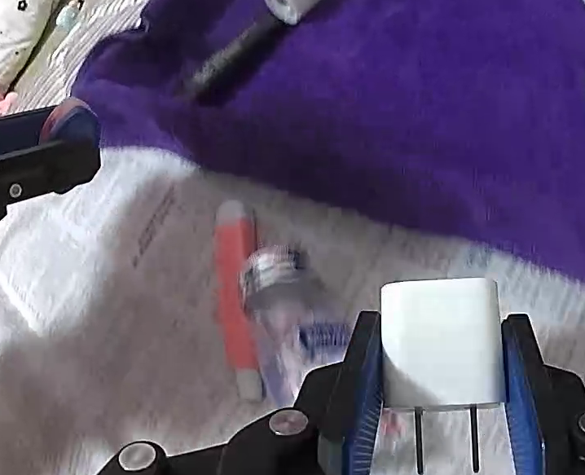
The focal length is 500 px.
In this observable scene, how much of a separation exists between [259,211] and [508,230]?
11.6 centimetres

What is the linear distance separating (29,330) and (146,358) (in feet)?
0.31

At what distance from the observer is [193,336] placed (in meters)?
0.22

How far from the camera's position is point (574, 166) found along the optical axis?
178 mm

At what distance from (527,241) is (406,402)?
0.09 meters

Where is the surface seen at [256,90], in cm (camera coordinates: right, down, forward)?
(-2.2, -7.8, 26.4)

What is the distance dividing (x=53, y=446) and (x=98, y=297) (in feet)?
0.27

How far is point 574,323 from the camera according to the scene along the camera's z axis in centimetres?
15.9

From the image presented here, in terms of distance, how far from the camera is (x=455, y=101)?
0.699 feet

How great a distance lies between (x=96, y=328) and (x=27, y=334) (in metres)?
0.06

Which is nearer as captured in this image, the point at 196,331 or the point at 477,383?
the point at 477,383

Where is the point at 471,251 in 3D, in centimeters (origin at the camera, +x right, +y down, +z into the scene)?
(7.0, 0.6, 18.7)

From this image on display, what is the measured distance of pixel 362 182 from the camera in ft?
0.62

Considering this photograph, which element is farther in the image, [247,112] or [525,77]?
[247,112]

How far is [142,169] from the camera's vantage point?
280 millimetres

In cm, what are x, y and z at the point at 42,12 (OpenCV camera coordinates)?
(-60.7, -47.2, 96.2)

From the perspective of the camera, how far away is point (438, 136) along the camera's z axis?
20.9 centimetres

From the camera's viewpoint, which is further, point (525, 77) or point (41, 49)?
point (41, 49)

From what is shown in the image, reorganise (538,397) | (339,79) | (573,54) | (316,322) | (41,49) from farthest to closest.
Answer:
(41,49)
(339,79)
(573,54)
(316,322)
(538,397)

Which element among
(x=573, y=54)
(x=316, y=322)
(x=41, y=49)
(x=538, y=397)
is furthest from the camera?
(x=41, y=49)

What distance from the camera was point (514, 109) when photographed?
0.655 feet

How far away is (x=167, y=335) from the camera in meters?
0.23

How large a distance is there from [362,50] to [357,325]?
0.589ft
